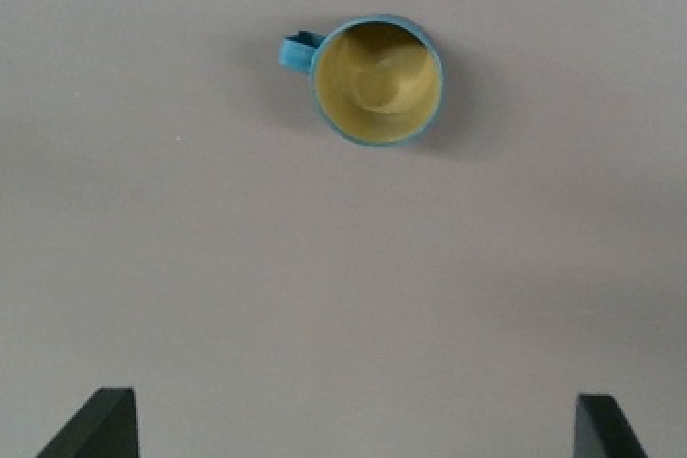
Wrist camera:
Estimate the sideways and vertical offset of the handle located at (297, 51) from the gripper's line of sight.
a) 5.9 cm to the left / 7.7 cm down
b) 5.9 cm to the right / 7.7 cm up
c) 5.9 cm to the right / 7.7 cm down
d) 5.9 cm to the left / 7.7 cm up
=> d) 5.9 cm to the left / 7.7 cm up
The handle located at (297, 51) — how far ahead of the fingertips along the approach axis?
a) 321.8 cm
b) 150.3 cm
c) 70.2 cm
d) 32.8 cm
=> d) 32.8 cm
Along the approach axis only, how far from the fingertips to the cup?
a) 60.5 cm
b) 40.8 cm
=> b) 40.8 cm
gripper cam: up or down to line up with the cup?
a) up
b) down
=> a) up
